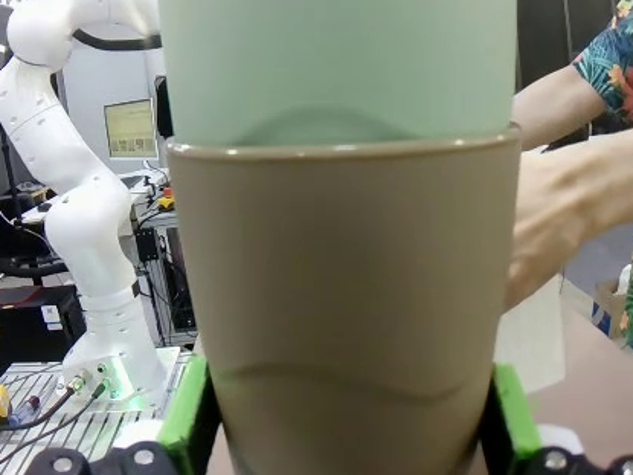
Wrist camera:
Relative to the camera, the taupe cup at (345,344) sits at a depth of 9.4 cm.
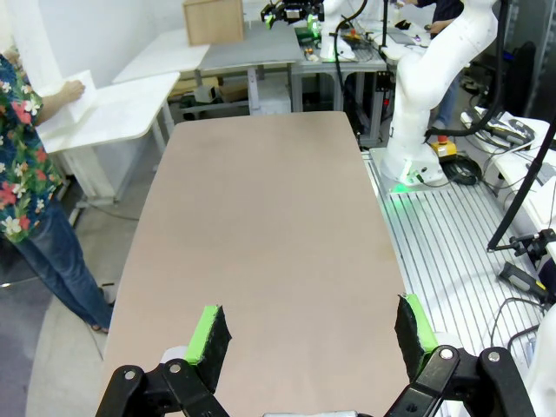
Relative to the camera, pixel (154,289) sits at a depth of 60.9 cm.
